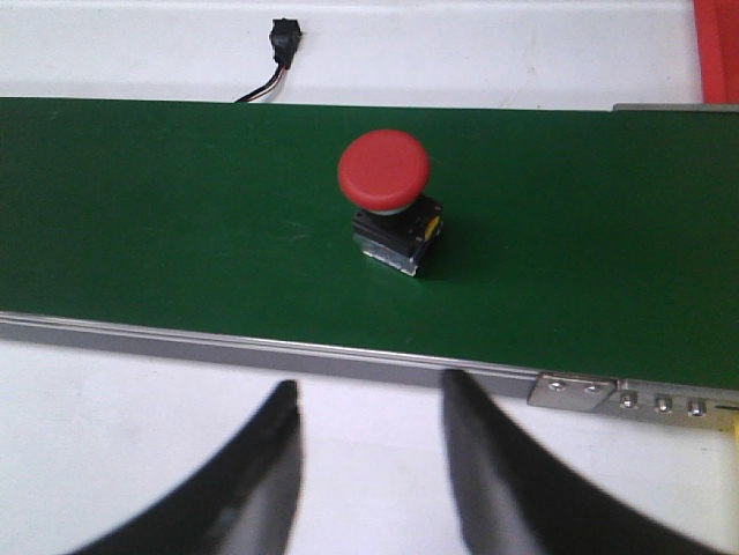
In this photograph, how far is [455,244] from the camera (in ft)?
0.96

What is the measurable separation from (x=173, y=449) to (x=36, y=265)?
5.18 inches

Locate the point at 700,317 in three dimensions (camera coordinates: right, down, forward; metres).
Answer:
(0.153, 0.024, 0.262)

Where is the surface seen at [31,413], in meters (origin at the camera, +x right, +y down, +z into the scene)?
(-0.210, 0.094, 0.361)

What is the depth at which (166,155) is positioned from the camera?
343mm

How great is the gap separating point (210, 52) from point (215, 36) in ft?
0.06

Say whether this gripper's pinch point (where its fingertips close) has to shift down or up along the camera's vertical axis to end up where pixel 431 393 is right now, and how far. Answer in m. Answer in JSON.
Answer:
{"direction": "down", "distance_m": 0.043}

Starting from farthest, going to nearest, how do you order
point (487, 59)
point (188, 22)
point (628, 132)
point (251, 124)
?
point (188, 22), point (487, 59), point (251, 124), point (628, 132)

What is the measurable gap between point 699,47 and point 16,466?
49.9 cm

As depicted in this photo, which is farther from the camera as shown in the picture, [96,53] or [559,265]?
[96,53]

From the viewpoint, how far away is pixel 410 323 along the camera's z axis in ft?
0.92

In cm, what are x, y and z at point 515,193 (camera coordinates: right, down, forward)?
(7.9, -3.7, 30.0)

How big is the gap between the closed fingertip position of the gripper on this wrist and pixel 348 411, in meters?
0.22

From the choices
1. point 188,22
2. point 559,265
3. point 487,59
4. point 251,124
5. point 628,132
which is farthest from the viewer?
point 188,22

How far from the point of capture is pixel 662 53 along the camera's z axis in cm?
40.4

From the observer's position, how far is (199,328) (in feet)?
0.97

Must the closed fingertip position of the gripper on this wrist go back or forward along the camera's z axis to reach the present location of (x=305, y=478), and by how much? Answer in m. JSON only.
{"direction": "back", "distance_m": 0.023}

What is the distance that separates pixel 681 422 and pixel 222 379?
0.26 meters

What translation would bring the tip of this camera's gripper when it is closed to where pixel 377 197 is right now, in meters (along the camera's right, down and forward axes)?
(0.001, -0.057, 0.098)

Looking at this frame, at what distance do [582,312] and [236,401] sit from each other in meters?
0.21

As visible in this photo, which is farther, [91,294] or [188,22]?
[188,22]

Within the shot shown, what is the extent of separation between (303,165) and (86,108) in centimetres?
15.6

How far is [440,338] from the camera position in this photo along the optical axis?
27.4 centimetres

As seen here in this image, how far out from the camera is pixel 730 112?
0.30 meters

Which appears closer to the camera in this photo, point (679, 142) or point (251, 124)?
point (679, 142)

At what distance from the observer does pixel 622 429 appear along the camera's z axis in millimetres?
307

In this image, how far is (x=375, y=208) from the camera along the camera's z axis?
0.22 meters
